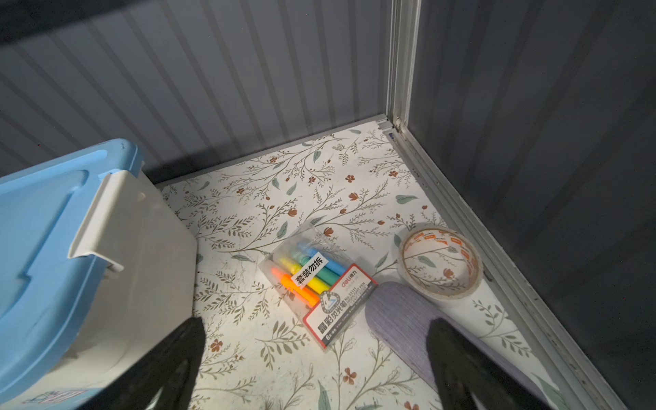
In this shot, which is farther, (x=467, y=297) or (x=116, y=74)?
(x=116, y=74)

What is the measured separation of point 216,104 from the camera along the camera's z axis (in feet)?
1.482

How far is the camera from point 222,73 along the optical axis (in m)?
0.418

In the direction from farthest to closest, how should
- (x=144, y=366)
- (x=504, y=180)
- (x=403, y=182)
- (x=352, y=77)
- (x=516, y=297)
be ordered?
1. (x=352, y=77)
2. (x=403, y=182)
3. (x=504, y=180)
4. (x=516, y=297)
5. (x=144, y=366)

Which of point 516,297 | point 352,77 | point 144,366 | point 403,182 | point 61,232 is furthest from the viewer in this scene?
point 352,77

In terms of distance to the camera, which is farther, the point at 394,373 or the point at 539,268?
the point at 539,268

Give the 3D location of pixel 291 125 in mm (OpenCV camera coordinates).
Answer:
(-55, -155, 518)

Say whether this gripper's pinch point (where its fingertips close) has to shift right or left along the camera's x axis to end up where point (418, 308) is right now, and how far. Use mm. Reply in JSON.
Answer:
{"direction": "right", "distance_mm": 107}

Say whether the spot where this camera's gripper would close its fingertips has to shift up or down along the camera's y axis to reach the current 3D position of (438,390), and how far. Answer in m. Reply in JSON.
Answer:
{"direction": "down", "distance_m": 0.019}

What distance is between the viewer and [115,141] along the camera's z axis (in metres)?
0.269

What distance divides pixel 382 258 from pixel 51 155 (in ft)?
2.152

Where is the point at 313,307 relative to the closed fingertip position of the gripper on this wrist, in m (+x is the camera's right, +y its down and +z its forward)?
(-0.002, 0.071, 0.181)

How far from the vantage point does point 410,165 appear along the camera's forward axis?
409 mm

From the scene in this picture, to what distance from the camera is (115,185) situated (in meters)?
0.224

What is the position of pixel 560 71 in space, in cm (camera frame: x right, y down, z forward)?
(21.7, -10.6, 20.4)

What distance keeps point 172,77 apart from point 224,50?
0.346 ft

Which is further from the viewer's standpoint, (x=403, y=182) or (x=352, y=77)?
(x=352, y=77)

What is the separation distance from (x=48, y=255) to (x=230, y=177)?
310 mm

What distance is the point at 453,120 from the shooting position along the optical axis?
0.364m

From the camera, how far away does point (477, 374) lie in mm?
71

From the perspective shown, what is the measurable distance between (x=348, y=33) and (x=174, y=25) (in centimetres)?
28.5

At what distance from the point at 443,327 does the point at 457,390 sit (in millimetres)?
19

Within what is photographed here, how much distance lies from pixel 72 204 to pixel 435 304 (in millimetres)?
388

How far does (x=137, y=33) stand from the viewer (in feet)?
1.162

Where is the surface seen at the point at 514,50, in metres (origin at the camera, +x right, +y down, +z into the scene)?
(0.207, -0.145, 0.239)

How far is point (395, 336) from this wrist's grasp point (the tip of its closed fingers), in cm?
17.2

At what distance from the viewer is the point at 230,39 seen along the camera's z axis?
0.384 m
